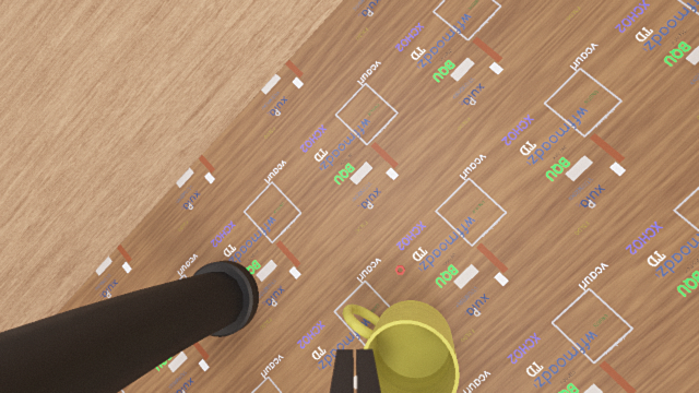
Prompt: Where along the depth axis is the mug at [409, 347], counting from the camera in inches? No need to be exact.
Response: Approx. 17 inches.

Prompt: camera to the spot at [163, 35] distance pls
[inches] No need to be exact.
Response: Approx. 57 inches.

Prompt: how much farther is the spot at [113, 126] compared to the spot at [348, 203]
[inches] No need to be exact.
Response: Approx. 40 inches.

Prompt: Estimate how far from the lens the spot at [235, 135] is. [inches] No need to be exact.
Response: Approx. 19 inches.

